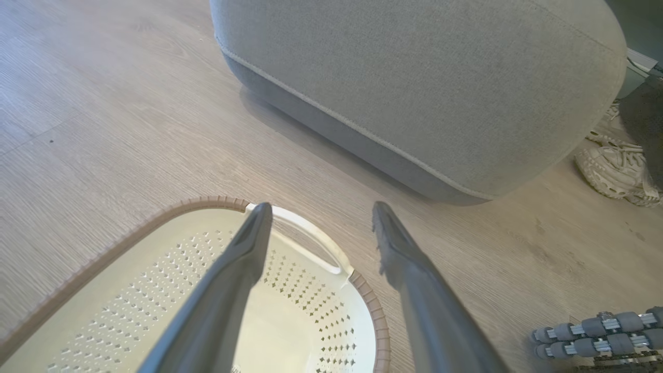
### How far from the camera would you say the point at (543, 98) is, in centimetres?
26.4 cm.

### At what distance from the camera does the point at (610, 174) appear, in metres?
0.669 m.

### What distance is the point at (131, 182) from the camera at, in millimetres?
384 mm.

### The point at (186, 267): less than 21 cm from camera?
Nope.

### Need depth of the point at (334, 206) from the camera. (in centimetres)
45.1 cm.

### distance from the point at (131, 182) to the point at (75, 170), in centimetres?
8.3 cm.

